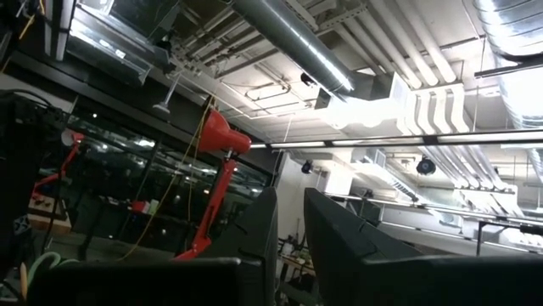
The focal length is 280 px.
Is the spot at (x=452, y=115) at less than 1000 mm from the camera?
No.
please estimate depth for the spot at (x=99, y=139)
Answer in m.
The depth is 4.203 m.
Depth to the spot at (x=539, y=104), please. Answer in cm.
Approximately 198.4 cm.
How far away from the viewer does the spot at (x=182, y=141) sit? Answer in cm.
Estimated at 484.5 cm.
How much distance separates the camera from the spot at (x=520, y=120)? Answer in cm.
About 222.1 cm.
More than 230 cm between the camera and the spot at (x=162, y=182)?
Yes.
